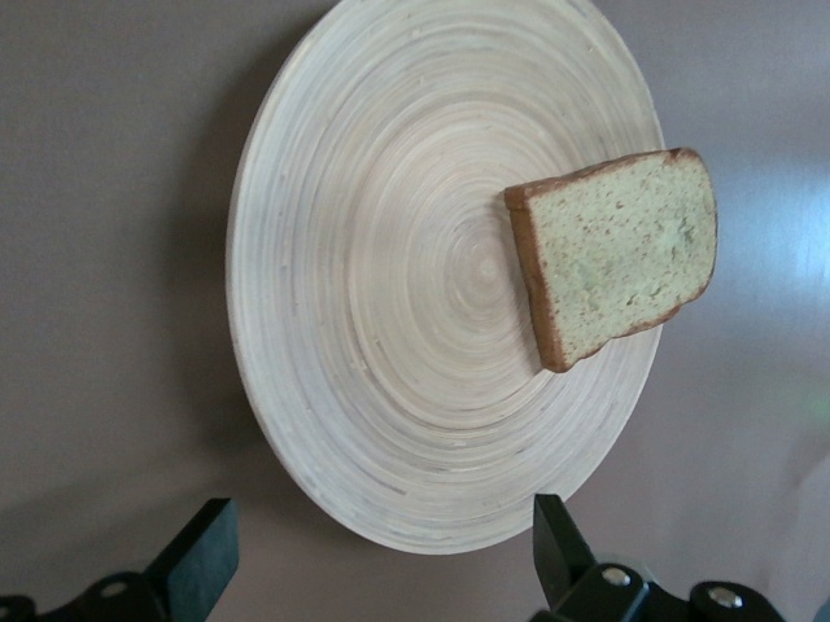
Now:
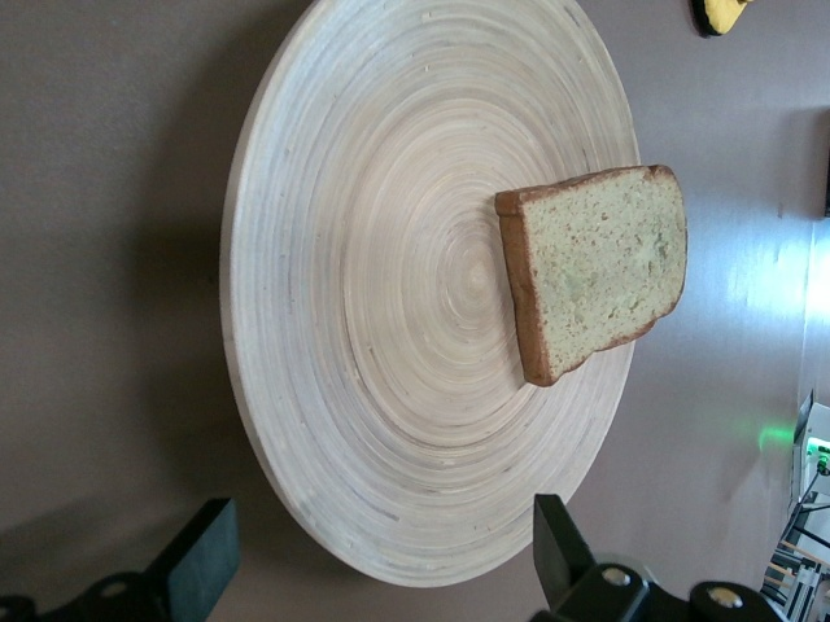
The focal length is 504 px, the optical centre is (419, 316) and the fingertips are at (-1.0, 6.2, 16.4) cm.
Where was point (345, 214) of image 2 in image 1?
[346, 223]
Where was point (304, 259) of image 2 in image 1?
[306, 267]
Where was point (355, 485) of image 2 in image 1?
[362, 462]
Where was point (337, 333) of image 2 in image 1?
[343, 329]
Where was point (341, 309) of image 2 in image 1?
[346, 307]
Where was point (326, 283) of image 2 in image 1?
[330, 285]
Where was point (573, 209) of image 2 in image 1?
[584, 200]
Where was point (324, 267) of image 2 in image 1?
[328, 272]
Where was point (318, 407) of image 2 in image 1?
[324, 395]
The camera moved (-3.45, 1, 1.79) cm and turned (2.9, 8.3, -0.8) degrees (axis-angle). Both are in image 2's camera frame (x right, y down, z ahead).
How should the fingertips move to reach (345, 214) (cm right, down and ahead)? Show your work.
In image 1: (346, 223)
Lens distortion: small
With the camera's turn undone = (346, 223) rotated by (-2.9, -8.3, 0.8) degrees = (271, 245)
Disparity in x = 271 - 345 = -74 px
Pixels from centre = 271 - 419 = -148 px
Depth = (focal length * move right - pixels from centre * move ahead) / disparity = (504 * (-3.45) - (-148) * 1.79) / (-74) = (-1738.8 - (-264.92)) / (-74) = -1473.88 / (-74) = 19.9 cm
Right of the camera = (x - centre x) * depth / focal length = (345 - 419) * 19.9 / 504 = -2.9 cm
Down from the camera = (y - centre y) * depth / focal length = (214 - 316) * 19.9 / 504 = -4.0 cm
Offset = (right, down, depth) - fingertips = (-2.9, -4.0, 19.9) - (-1.0, 6.2, 16.4) = (-1.9, -10.2, 3.5) cm
Would closing now pinch that exact spot? no
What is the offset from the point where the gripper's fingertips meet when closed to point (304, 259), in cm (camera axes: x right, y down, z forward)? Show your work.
In image 1: (306, 267)
Lens distortion: small
With the camera's turn undone = (306, 267) rotated by (-2.9, -8.3, 0.8) degrees = (227, 289)
Disparity in x = 227 - 304 = -77 px
Pixels from centre = 227 - 419 = -192 px
Depth = (focal length * move right - pixels from centre * move ahead) / disparity = (504 * (-3.45) - (-192) * 1.79) / (-77) = (-1738.8 - (-343.68)) / (-77) = -1395.12 / (-77) = 18.1 cm
Right of the camera = (x - centre x) * depth / focal length = (304 - 419) * 18.1 / 504 = -4.1 cm
Down from the camera = (y - centre y) * depth / focal length = (259 - 316) * 18.1 / 504 = -2.0 cm
Offset = (right, down, depth) - fingertips = (-4.1, -2.0, 18.1) - (-1.0, 6.2, 16.4) = (-3.1, -8.2, 1.7) cm
Would closing now pinch that exact spot? no
